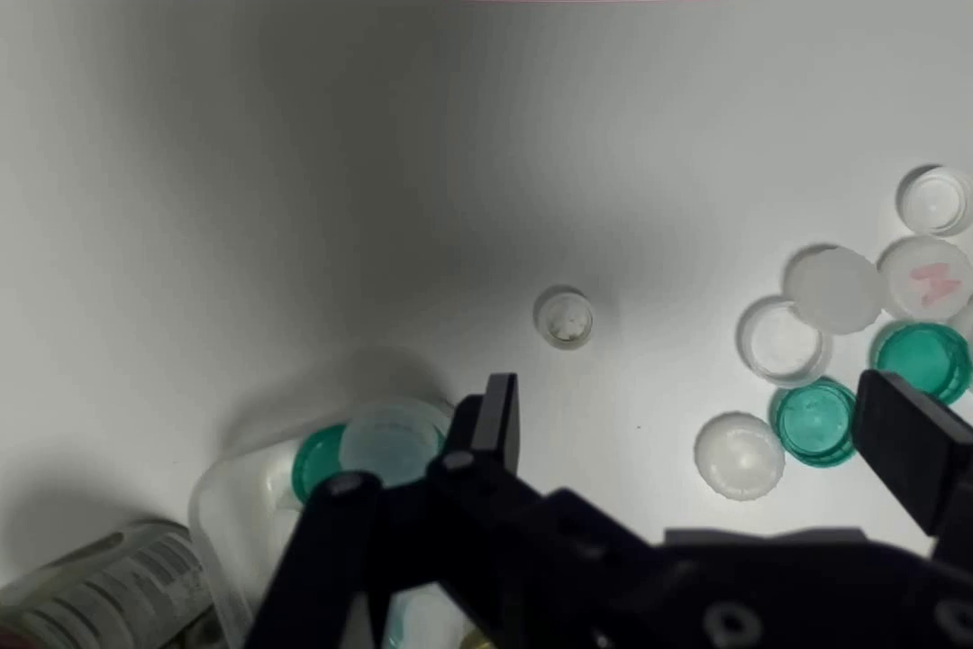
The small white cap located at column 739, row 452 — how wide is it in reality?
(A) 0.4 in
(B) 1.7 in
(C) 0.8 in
B
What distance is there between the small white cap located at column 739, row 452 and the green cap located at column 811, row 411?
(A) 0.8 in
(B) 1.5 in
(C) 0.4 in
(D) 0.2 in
B
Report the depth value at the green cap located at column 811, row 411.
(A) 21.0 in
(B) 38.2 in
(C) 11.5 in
C
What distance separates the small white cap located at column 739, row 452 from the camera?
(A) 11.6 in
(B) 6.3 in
A
